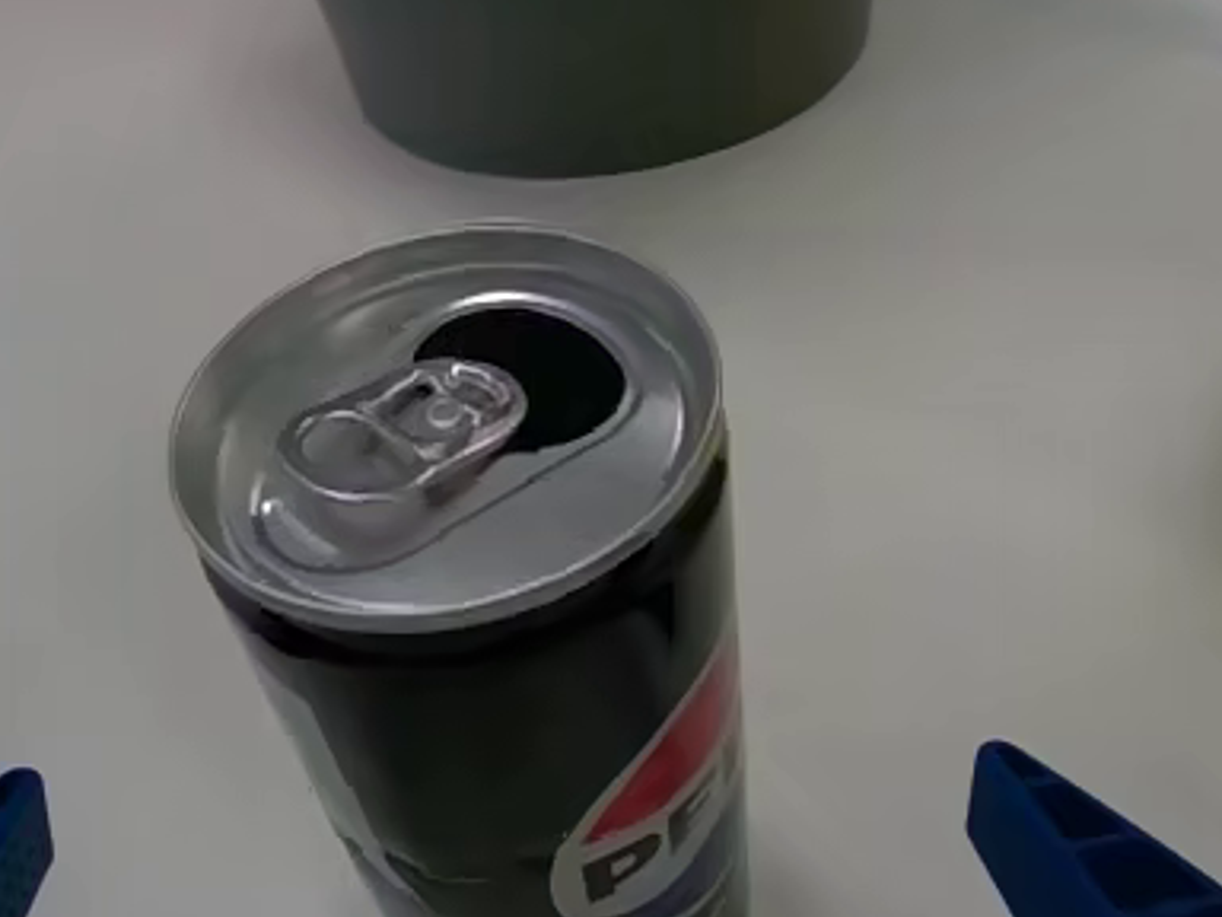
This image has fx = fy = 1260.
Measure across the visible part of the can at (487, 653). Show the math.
Real size ≈ 4.8 cm
Edge pixels: (254, 667), (736, 639)
Size in the image = √((736 − 254)² + (667 − 639)²) = 483 px
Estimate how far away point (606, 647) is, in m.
0.11
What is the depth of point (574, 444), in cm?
11.2
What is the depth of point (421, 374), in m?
0.12
